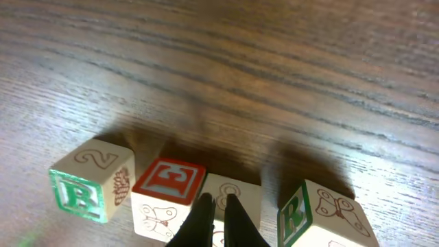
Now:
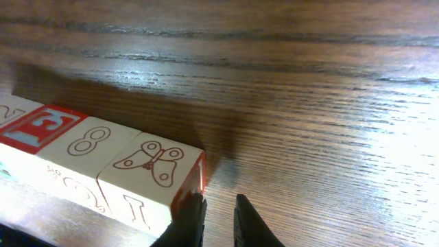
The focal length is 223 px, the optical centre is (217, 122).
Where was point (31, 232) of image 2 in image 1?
out of view
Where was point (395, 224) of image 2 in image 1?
out of view
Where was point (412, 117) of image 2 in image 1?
out of view
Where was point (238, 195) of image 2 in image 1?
on the gripper
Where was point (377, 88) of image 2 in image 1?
out of view
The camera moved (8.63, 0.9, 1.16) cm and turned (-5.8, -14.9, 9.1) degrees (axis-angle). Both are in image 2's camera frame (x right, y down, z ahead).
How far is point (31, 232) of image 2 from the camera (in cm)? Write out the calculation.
Same point in image 1: out of view, so can't triangulate
Estimated depth ≈ 34.5 cm
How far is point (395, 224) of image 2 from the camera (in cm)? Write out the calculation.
Same point in image 1: out of view, so can't triangulate
Estimated depth ≈ 8.3 cm
